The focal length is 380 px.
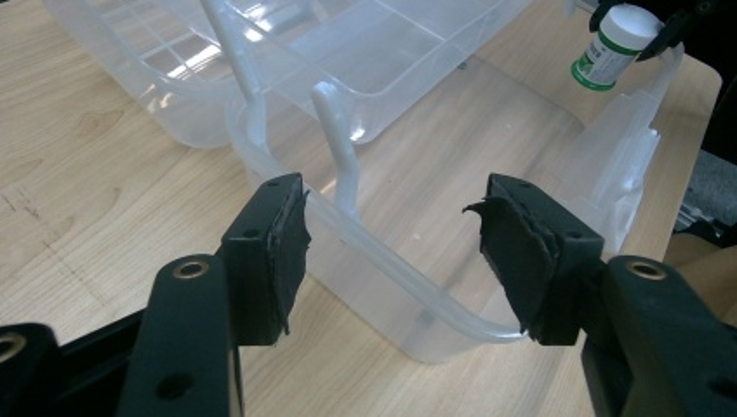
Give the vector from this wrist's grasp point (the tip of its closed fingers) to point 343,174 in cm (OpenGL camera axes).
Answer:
(-1.6, 1.0, -5.9)

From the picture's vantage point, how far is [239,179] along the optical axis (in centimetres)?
28.7

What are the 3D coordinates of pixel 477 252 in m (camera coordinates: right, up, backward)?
(0.082, -0.033, -0.287)

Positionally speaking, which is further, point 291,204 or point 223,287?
point 291,204

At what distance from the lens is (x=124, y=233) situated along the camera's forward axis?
25.3 centimetres

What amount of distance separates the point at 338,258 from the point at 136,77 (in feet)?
0.55

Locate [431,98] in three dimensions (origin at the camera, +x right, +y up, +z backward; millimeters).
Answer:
(62, 108, -368)

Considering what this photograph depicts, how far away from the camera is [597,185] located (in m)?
0.23

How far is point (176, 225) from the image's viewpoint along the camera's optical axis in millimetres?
262

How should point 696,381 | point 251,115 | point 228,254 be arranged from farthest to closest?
point 251,115, point 228,254, point 696,381

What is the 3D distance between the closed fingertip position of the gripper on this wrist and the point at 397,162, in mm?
216

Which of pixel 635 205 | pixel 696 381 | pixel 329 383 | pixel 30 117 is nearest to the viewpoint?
pixel 696 381

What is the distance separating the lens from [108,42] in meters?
0.22

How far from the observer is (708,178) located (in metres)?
1.28

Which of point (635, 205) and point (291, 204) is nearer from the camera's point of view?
point (291, 204)

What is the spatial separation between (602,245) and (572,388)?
0.22 meters

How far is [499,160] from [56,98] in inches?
14.70

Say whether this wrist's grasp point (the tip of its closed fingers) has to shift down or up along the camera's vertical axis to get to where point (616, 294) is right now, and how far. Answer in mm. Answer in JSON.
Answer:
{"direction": "down", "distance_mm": 20}

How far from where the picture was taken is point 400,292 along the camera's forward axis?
0.614 feet

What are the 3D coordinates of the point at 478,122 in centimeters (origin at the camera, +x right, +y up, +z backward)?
(10.5, 8.3, -36.1)

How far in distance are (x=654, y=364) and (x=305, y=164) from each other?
0.27 meters

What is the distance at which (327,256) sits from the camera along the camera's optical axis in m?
0.22

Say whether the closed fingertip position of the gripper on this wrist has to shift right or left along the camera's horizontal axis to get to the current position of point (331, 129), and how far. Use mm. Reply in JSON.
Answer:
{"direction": "left", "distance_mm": 20}

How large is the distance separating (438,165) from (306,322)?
17.0 cm

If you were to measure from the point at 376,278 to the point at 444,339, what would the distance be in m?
0.05

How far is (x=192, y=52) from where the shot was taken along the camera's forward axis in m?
0.35

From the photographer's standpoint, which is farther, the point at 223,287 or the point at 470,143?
the point at 470,143
